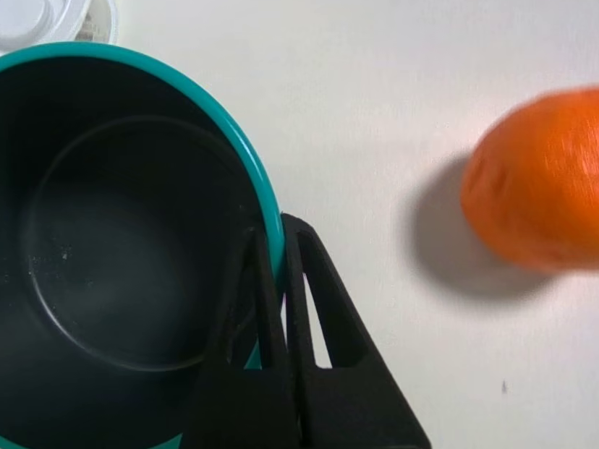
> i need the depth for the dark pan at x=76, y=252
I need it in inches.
6.7
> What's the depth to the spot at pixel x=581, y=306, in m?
0.229
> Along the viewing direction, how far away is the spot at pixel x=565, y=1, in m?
0.264
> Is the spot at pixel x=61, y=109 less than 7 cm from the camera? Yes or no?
no
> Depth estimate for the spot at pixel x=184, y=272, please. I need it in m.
0.172
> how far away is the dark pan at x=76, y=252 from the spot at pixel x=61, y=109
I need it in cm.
5.5
